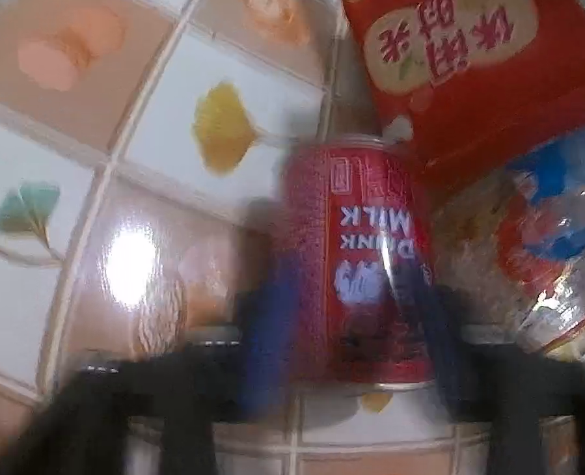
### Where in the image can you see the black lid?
This image doesn't seem to have a black lid in it.

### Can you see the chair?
no

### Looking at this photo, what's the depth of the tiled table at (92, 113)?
160 mm

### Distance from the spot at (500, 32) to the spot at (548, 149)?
67 mm

